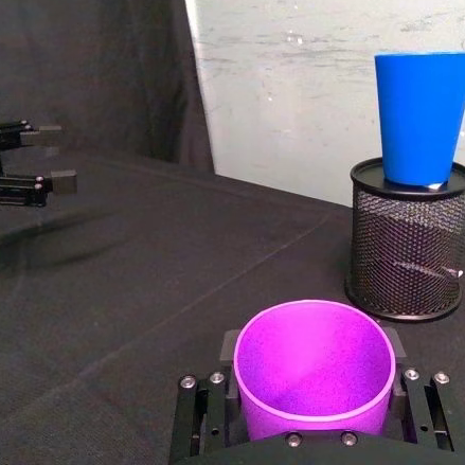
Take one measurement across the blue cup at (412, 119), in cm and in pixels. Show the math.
True span ≈ 5.1 cm
Opposite edges: (379, 119), (463, 119)
Apparent span = 463 − 379 = 84 px
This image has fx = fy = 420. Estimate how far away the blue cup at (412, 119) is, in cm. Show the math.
Depth = focal length × true span / apparent span = 420 × 5.1 / 84 = 25.5 cm
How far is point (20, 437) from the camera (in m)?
0.217
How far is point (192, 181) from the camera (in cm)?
61.6
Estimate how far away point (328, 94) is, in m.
0.788
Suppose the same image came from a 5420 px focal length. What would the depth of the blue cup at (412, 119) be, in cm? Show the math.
Depth = focal length × true span / apparent span = 5420 × 5.1 / 84 = 329.1 cm
